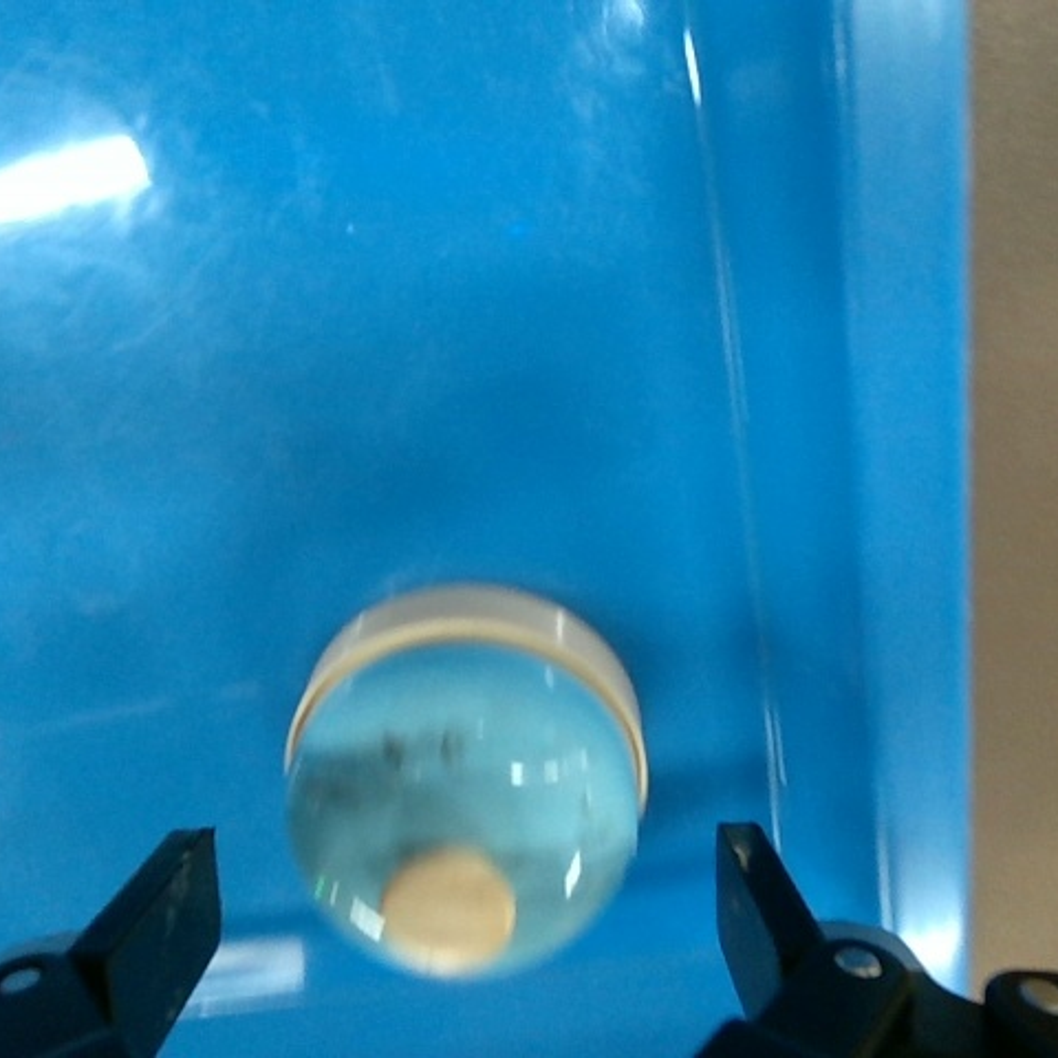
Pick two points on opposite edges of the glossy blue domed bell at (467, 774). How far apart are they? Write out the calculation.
Actual span ≈ 6.2 cm
Edge pixels: (467, 585), (467, 979)
Span in the image = 979 - 585 = 394 px
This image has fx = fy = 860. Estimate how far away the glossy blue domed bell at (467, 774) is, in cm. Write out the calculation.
Depth = focal length × actual span / span in the image = 860 × 6.2 / 394 = 13.5 cm
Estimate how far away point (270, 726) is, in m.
0.164
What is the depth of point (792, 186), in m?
0.114
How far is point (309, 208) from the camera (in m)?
0.128
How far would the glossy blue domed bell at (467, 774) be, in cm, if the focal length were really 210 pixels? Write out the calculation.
Depth = focal length × actual span / span in the image = 210 × 6.2 / 394 = 3.3 cm
